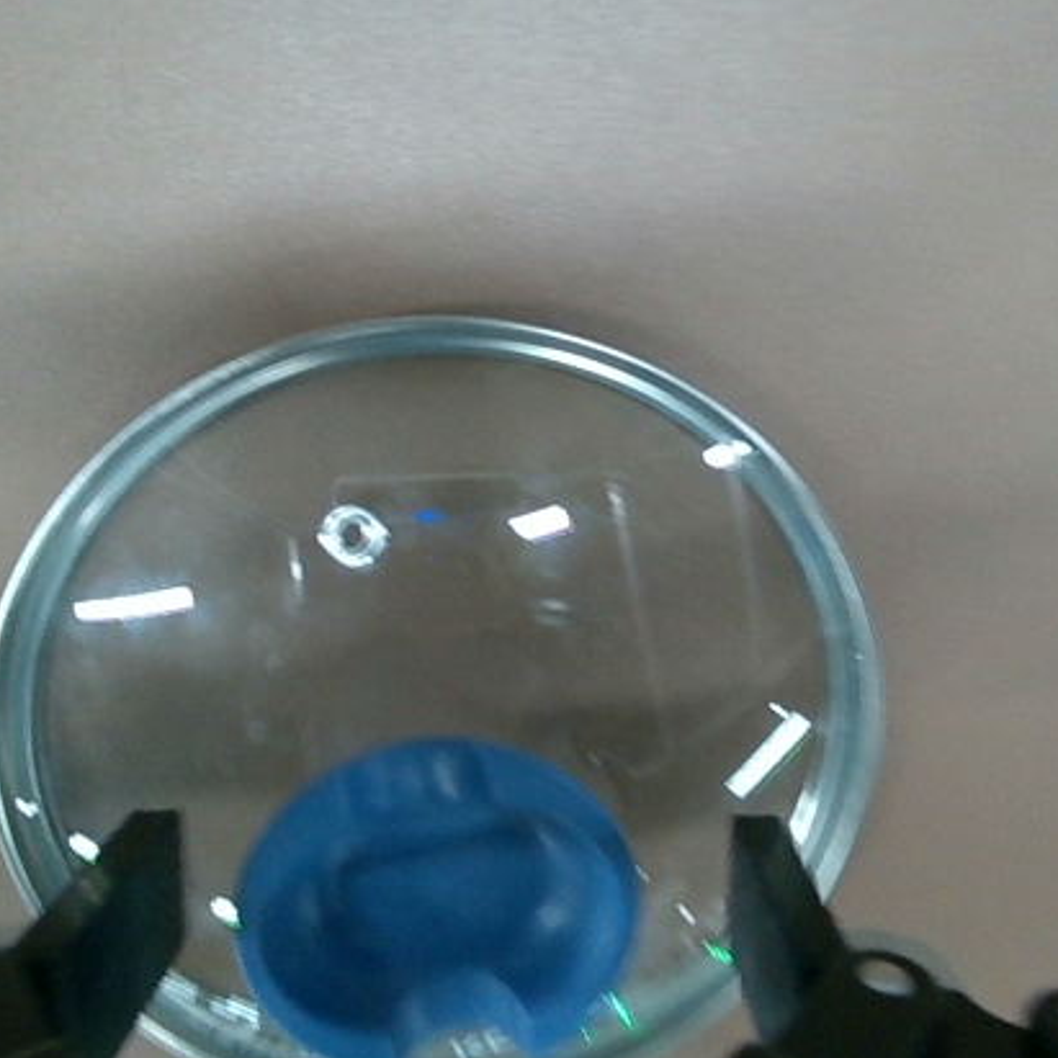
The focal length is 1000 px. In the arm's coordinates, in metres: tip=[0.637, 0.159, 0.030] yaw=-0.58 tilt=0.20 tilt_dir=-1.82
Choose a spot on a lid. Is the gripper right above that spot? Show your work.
Lid: pixel (472, 554)
Going straight down, the gripper lands at: (460, 840)
Gap right in the picture ~ 0.004 m
Gap up in the picture ~ 0.032 m
Picture right, in the arm's axes = (cos(yaw), sin(yaw)) = (cos(-0.58), sin(-0.58)) = (0.836, -0.548)
Picture up, in the arm's axes = (-sin(yaw), cos(yaw)) = (0.548, 0.836)
Move = gap right * picture right + gap up * picture up = 0.004 * (0.836, -0.548) + 0.032 * (0.548, 0.836) = (0.021, 0.025) m
Goal = tip + move = (0.637, 0.159) + (0.021, 0.025) = (0.658, 0.184) m
Length of the move = sqrt(0.021**2 + 0.025**2) = 0.033 m
Lined up (within 0.02 m)? 0.033 >= 0.02, so no
